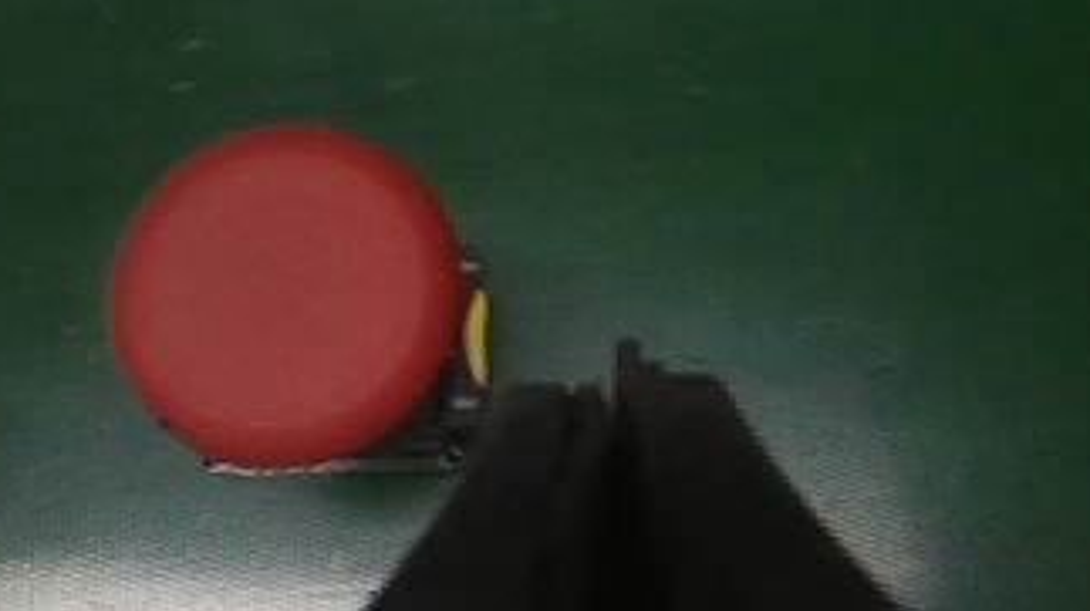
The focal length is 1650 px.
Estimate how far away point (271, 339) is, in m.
0.178
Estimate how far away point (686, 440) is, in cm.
10.8
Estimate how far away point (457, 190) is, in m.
0.260
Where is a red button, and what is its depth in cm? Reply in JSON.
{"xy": [281, 305], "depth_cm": 17.9}
